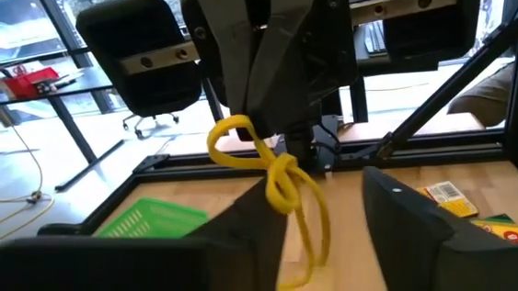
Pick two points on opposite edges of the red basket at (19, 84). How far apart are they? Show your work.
Actual span ≈ 16.1 cm
Edges: (30, 74), (36, 96)
Span in pixels = sqrt((36 - 30)^2 + (96 - 74)^2) = 23 px
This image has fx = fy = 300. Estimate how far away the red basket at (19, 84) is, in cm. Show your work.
Distance = focal length * actual span / span in pixels = 300 * 16.1 / 23 = 210.0 cm
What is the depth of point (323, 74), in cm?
14.0
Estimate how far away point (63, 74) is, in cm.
237.9
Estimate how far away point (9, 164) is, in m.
2.98
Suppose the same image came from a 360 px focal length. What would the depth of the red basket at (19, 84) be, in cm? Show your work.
Distance = focal length * actual span / span in pixels = 360 * 16.1 / 23 = 252.0 cm
